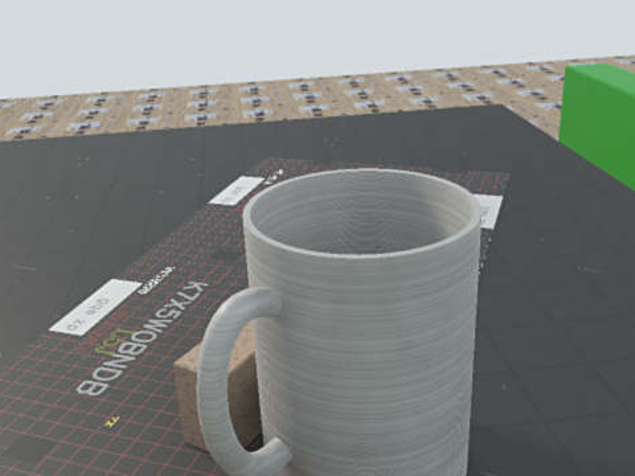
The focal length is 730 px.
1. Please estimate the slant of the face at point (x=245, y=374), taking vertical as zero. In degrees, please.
Roughly 0 deg.
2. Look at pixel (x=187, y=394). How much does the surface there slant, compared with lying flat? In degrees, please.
Roughly 90 deg.
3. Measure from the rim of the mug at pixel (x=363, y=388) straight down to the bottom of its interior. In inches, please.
Roughly 4.1 inches.
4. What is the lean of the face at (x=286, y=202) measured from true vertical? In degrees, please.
Roughly 0 deg.
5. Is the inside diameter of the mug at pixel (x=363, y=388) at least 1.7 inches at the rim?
Yes.
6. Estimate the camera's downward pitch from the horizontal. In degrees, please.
Roughly 24 deg.
